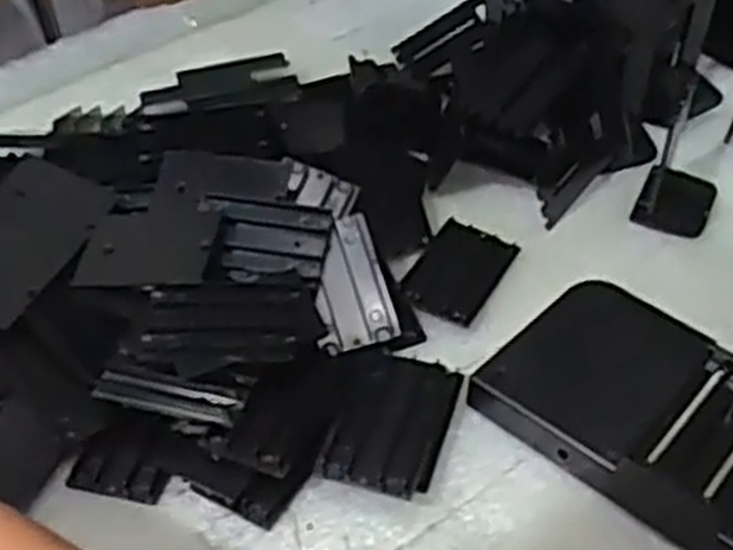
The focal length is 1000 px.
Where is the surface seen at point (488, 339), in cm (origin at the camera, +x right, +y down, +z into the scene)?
(4.9, 2.5, 39.3)

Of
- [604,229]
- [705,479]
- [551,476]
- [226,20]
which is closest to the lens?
[705,479]

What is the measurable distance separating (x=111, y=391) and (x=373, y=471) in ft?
0.33

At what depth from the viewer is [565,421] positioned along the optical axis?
34.9 centimetres

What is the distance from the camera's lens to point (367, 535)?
347 millimetres

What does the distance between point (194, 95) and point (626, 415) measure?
26.6cm

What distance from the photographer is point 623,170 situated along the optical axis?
18.24 inches

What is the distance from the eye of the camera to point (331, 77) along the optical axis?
1.695 feet

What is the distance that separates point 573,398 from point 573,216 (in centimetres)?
11.7

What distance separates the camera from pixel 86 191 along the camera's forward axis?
0.43 meters

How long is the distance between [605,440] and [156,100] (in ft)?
0.90

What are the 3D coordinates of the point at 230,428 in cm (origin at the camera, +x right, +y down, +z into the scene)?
(-4.9, 5.5, 35.8)

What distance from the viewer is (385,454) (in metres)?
0.35

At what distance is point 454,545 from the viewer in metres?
0.34

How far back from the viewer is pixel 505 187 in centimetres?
45.2

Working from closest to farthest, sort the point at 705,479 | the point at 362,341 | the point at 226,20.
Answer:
the point at 705,479 < the point at 362,341 < the point at 226,20

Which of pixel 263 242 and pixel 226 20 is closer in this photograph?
pixel 263 242

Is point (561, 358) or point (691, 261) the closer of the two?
point (561, 358)

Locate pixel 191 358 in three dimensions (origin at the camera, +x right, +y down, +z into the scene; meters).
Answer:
(-0.062, 0.030, 0.360)

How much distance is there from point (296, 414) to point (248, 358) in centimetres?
2.7

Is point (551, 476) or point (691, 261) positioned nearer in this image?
point (551, 476)

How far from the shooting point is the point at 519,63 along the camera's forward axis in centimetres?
46.2

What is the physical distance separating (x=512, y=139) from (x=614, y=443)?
6.21 inches
